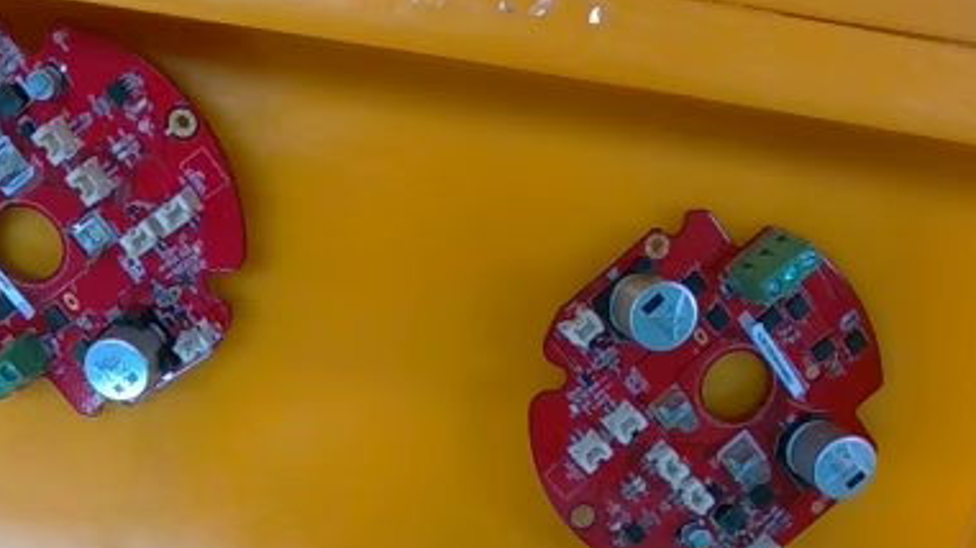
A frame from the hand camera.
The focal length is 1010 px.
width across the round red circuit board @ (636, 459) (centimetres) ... 9.0
